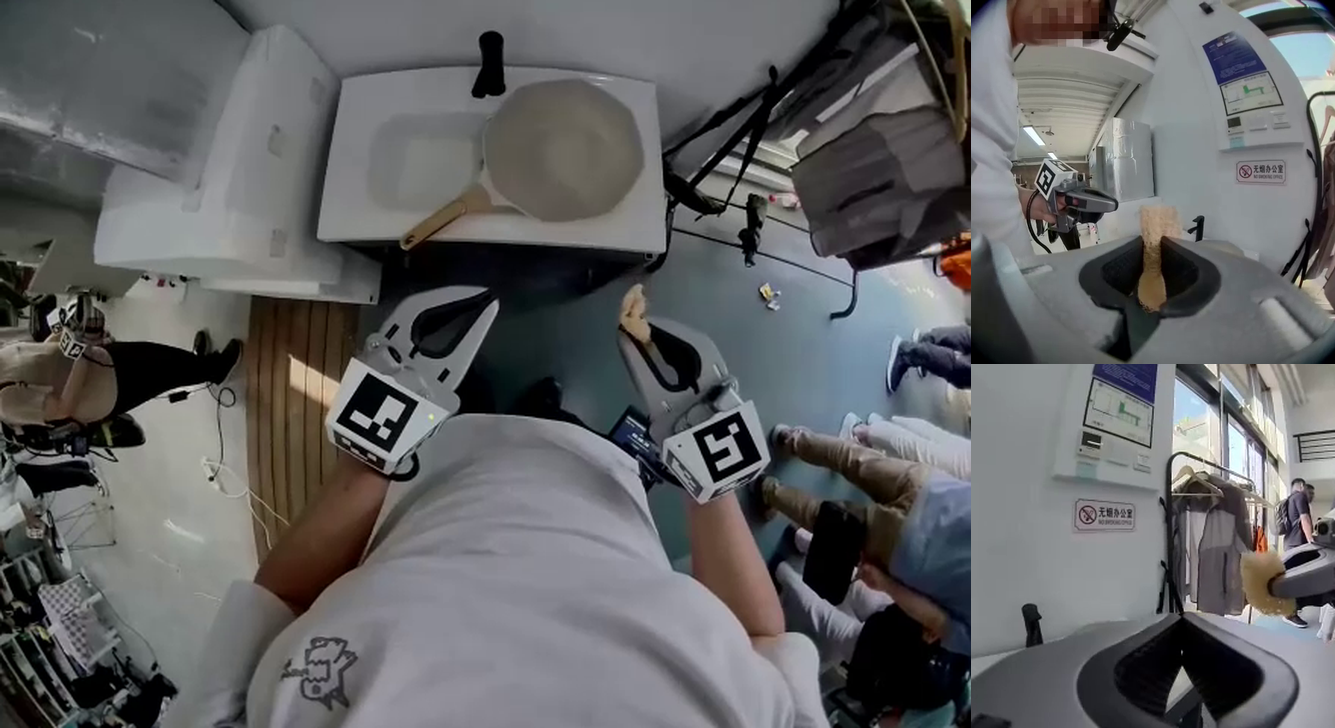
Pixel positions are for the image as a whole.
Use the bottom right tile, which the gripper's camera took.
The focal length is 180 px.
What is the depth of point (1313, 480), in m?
3.83
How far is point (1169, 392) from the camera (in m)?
0.82
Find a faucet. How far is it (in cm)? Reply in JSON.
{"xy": [1031, 624], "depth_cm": 36.7}
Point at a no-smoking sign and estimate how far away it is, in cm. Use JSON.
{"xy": [1106, 515], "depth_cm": 65.2}
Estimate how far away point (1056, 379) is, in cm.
46.0
